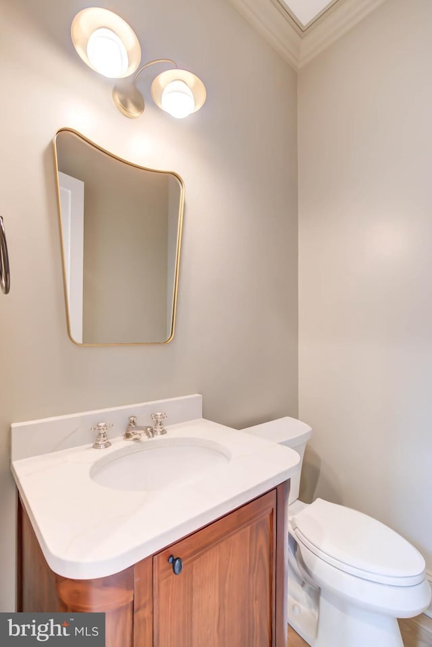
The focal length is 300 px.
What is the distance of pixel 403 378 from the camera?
4.61ft

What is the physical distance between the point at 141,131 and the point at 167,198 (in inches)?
9.6

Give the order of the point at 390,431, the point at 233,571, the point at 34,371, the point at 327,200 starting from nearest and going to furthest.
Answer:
1. the point at 233,571
2. the point at 34,371
3. the point at 390,431
4. the point at 327,200

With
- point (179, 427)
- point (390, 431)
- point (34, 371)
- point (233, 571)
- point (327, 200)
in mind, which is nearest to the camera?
point (233, 571)

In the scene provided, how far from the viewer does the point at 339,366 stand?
165 cm

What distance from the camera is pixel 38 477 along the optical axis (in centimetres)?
75

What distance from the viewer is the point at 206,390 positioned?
1.35m

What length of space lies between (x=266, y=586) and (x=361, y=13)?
2.46m

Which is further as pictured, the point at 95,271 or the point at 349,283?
the point at 349,283

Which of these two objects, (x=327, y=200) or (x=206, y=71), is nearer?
(x=206, y=71)

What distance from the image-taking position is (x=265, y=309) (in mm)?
1621

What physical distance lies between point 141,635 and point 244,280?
1.27 meters

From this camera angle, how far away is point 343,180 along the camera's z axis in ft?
5.37

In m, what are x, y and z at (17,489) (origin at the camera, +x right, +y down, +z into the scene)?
(-0.57, 0.47, 0.86)

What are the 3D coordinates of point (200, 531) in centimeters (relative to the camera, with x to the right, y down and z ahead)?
(-3, 43, 62)

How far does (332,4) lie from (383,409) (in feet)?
6.74

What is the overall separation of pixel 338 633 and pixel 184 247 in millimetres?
1539

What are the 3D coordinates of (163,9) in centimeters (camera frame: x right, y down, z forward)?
(-21, -125, 121)

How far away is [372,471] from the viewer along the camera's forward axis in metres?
1.50

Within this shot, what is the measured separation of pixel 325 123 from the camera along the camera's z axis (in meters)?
1.71

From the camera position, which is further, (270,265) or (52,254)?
(270,265)

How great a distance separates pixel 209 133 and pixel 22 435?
1.37 meters

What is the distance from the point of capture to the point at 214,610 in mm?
663
